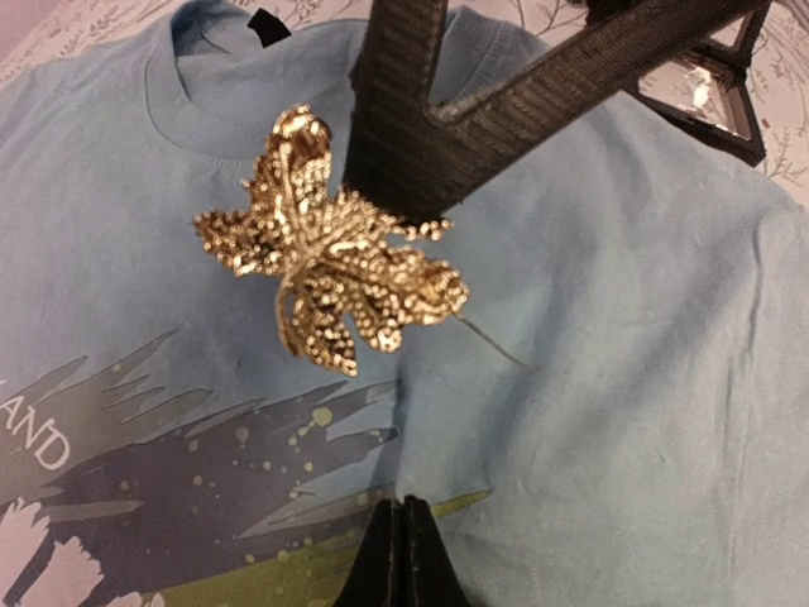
The way the light blue T-shirt at pixel column 204, row 468 must go, vertically in the frame, to land at the gold glittery brooch at pixel column 301, row 234 is up.
the depth move for the light blue T-shirt at pixel column 204, row 468 to reach the gold glittery brooch at pixel column 301, row 234, relative to the camera, is closer
On the horizontal axis of the image, the gripper is positioned relative to the light blue T-shirt at pixel column 204, row 468 on the right.
Looking at the gold glittery brooch at pixel column 301, row 234, you'd find the gripper off to the right in this shot.
